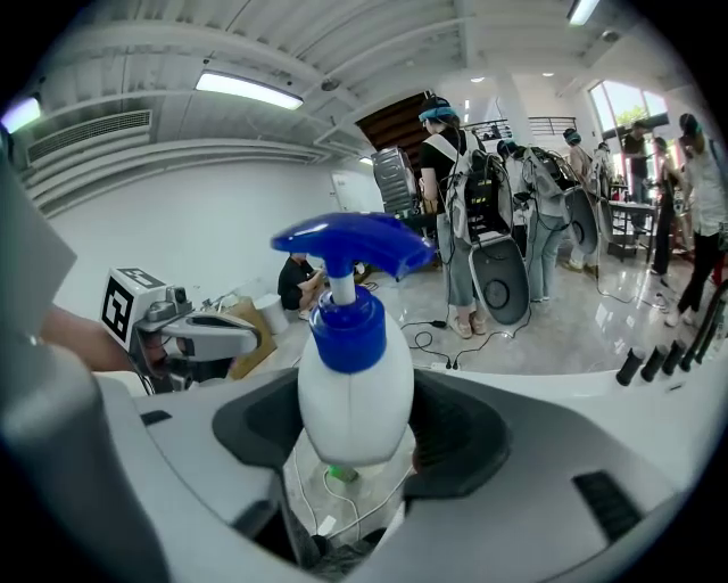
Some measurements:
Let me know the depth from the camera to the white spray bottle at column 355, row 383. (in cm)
6.4 centimetres
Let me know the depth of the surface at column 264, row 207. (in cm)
251.1 centimetres
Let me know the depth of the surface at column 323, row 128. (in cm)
237.5 centimetres
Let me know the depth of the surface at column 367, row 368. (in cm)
6.4 centimetres
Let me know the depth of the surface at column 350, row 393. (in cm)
6.3 centimetres
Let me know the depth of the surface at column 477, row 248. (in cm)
75.8 centimetres
